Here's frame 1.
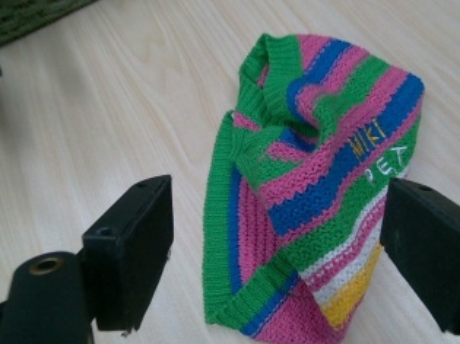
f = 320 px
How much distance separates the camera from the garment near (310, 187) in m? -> 0.145m
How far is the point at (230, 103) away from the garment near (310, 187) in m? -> 0.127m
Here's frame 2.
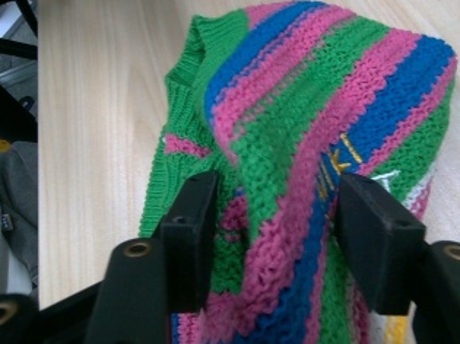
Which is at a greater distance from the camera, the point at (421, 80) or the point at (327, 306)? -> the point at (421, 80)
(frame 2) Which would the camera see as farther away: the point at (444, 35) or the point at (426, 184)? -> the point at (444, 35)
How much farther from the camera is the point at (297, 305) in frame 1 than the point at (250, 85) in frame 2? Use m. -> 0.083m
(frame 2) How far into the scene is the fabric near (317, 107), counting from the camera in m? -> 0.098m
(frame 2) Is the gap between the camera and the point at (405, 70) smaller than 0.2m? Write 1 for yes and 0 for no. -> 1
